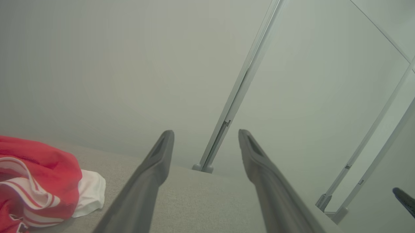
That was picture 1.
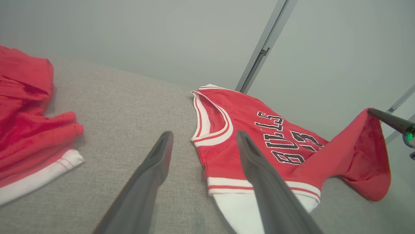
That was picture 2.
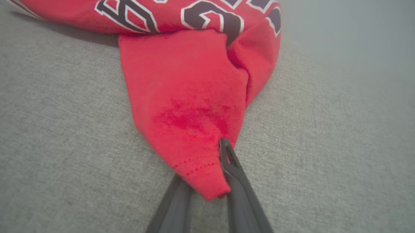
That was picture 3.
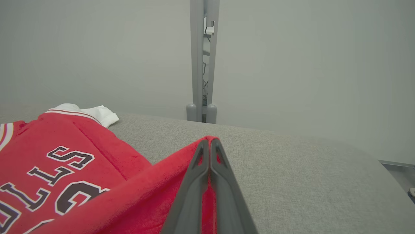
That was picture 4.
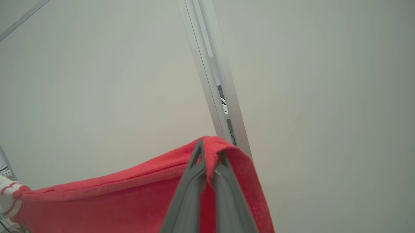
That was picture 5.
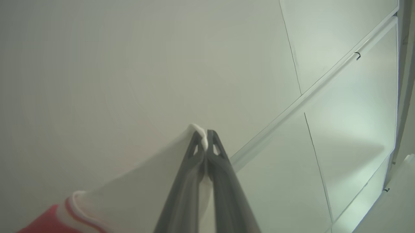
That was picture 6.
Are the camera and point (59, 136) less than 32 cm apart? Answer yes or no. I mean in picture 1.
No
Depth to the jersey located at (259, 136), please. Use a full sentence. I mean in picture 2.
The distance from the camera to the jersey located at (259, 136) is 28.5 cm.
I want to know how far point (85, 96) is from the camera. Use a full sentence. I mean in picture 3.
The range from the camera to point (85, 96) is 11.2 cm.
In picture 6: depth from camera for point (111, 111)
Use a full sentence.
The distance between the lens and point (111, 111) is 30.8 cm.
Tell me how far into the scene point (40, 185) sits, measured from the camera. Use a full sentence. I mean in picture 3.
Point (40, 185) lies at roughly 7.7 cm from the camera.
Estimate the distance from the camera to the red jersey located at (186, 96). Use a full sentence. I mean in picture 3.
The camera is separated from the red jersey located at (186, 96) by 8.6 cm.
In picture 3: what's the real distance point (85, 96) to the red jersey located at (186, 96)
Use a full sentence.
A string stretched from point (85, 96) to the red jersey located at (186, 96) would measure 7.9 cm.
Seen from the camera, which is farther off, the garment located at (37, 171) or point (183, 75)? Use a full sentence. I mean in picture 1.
Of the garment located at (37, 171) and point (183, 75), the more remote from the camera is point (183, 75).
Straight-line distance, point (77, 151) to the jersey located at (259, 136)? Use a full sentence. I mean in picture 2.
The segment joining point (77, 151) and the jersey located at (259, 136) has a length of 25.9 cm.
